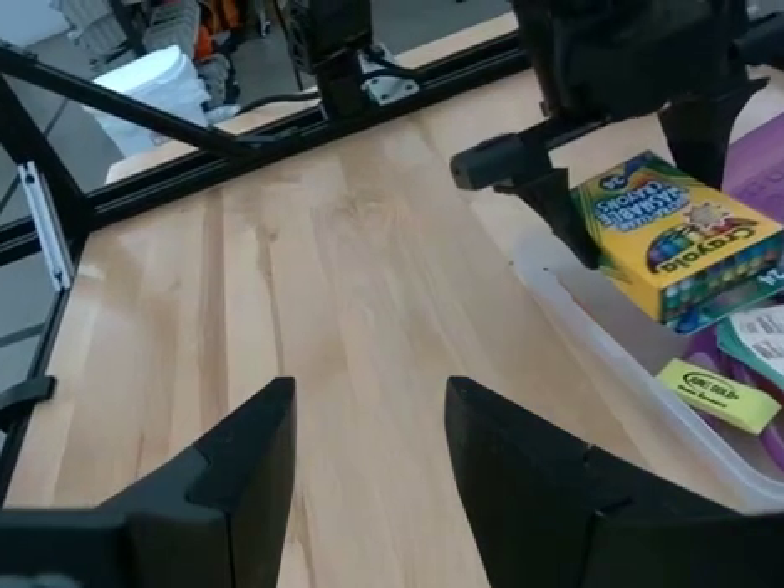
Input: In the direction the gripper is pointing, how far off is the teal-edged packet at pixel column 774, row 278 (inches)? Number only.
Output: 7.1
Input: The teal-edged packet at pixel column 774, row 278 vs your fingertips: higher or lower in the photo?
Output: higher
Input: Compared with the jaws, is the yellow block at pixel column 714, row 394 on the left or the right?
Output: right
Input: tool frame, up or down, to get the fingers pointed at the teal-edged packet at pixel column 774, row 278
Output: down
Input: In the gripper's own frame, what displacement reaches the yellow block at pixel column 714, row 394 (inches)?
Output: 7.2 right, 3.1 down and 5.4 forward
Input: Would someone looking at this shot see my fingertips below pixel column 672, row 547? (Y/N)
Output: N
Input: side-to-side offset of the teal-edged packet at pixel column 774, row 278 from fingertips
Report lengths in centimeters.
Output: 23.5 right
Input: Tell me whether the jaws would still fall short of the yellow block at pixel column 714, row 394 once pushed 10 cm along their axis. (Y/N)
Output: Y
